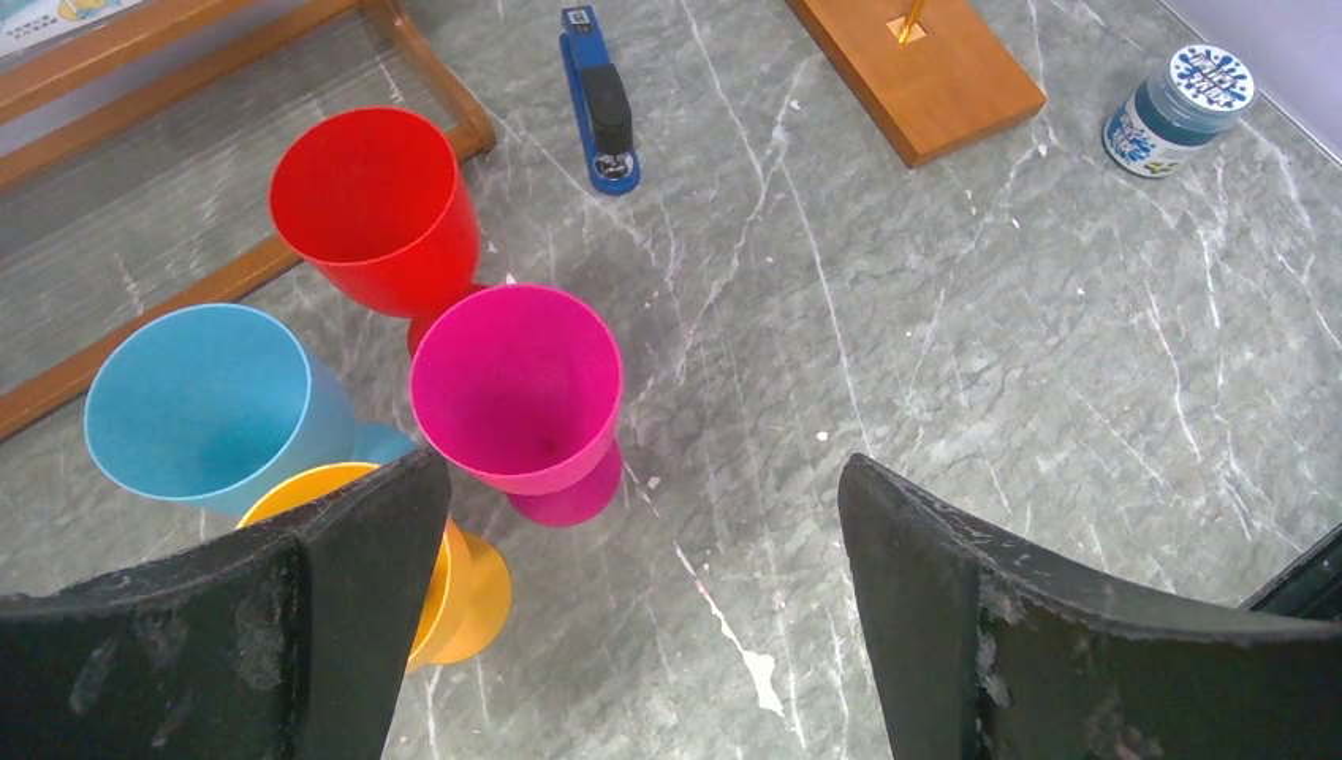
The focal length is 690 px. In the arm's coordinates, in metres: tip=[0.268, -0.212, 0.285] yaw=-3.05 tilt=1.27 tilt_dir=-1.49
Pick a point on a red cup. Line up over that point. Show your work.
Red cup: at (371, 201)
Going straight down, the gripper lands at: (636, 588)
Gap right in the image ≈ -0.144 m
Gap up in the image ≈ 0.180 m
Image right, in the arm's axes = (cos(yaw), sin(yaw)) = (cos(-3.05), sin(-3.05)) = (-0.996, -0.091)
Image up, in the arm's axes = (-sin(yaw), cos(yaw)) = (0.091, -0.996)
Move = gap right × image right + gap up × image up = -0.144 × (-0.996, -0.091) + 0.180 × (0.091, -0.996) = (0.160, -0.166) m
Goal = tip + move = (0.268, -0.212) + (0.160, -0.166) = (0.428, -0.378) m
Distance to move = √(0.160² + (-0.166)²) = 0.231 m
Already lined up (within 0.02 m)? 0.231 ≥ 0.02, so no
